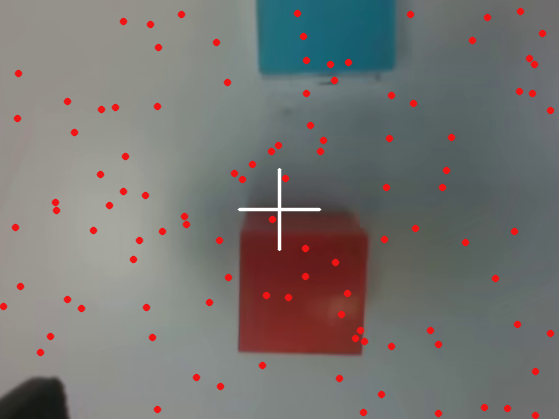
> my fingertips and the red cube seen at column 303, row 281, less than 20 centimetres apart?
Yes
